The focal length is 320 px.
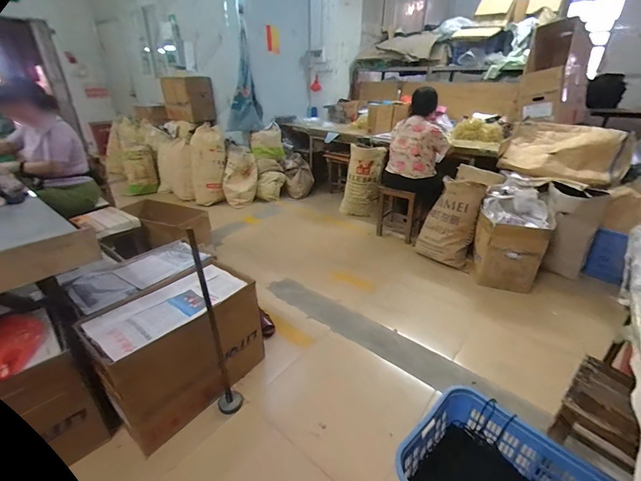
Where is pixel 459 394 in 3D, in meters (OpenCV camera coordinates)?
(0.464, 0.514, 1.058)

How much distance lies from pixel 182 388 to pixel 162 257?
2.097ft

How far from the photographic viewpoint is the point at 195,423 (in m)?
1.21

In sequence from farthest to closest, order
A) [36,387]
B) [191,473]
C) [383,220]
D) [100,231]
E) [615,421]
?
[383,220] > [100,231] > [191,473] > [36,387] > [615,421]

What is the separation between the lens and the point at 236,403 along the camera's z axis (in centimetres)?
126.8

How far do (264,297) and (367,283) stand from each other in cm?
86.1

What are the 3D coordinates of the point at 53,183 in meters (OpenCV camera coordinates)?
(-1.606, -0.343, 1.909)

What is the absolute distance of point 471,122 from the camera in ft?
8.42

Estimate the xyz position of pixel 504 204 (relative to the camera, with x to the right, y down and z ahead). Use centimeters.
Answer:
(117.4, -22.9, 202.6)

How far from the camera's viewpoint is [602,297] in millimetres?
1782

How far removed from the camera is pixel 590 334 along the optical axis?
1529 mm

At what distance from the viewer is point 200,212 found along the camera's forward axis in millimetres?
2105

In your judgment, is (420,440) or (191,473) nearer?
(420,440)

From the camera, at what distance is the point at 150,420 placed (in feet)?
3.59

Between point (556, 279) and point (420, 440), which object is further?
point (556, 279)

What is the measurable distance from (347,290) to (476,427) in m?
1.35

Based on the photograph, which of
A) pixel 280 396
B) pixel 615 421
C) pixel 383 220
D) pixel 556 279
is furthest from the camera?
pixel 383 220

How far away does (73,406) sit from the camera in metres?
1.01

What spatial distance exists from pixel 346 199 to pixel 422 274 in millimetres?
990

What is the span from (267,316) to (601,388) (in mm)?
1362

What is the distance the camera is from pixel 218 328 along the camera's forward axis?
1250mm

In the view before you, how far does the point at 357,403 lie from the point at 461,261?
126.8 centimetres

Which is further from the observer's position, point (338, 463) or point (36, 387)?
point (338, 463)
